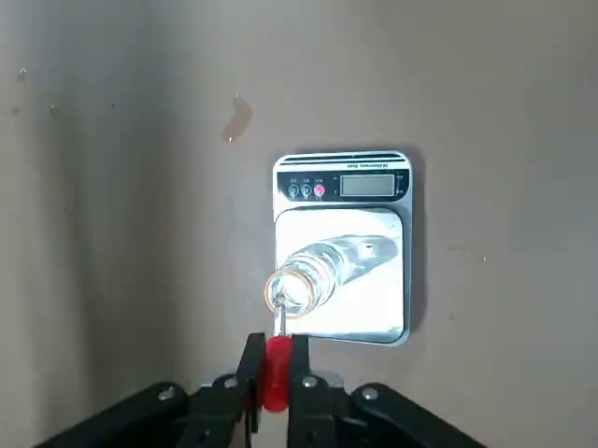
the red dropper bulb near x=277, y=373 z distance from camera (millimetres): 134
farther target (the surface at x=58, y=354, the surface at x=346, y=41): surface at x=58, y=354
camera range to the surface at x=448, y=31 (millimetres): 347
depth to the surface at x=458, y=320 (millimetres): 378
